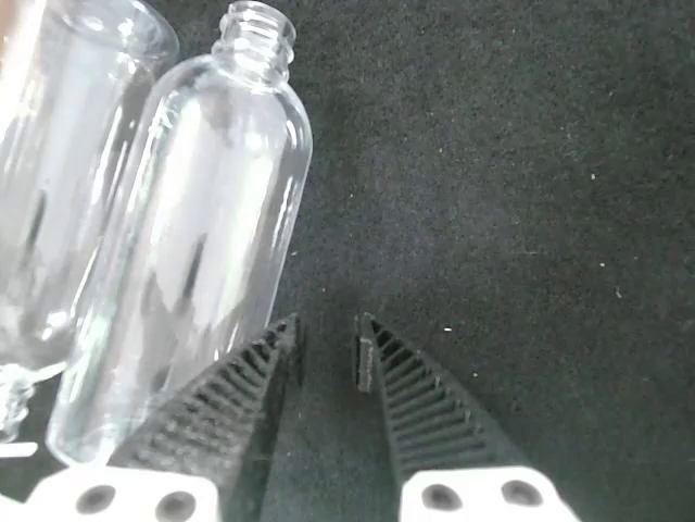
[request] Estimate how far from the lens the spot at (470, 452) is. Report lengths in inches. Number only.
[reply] 3.4
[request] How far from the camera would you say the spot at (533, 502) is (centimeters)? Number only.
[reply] 7.5
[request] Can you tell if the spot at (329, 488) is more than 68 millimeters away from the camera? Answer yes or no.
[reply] yes
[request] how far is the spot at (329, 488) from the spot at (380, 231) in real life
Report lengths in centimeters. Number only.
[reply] 7.6
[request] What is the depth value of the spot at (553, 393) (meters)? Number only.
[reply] 0.141
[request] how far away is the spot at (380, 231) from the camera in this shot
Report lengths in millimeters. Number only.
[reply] 146
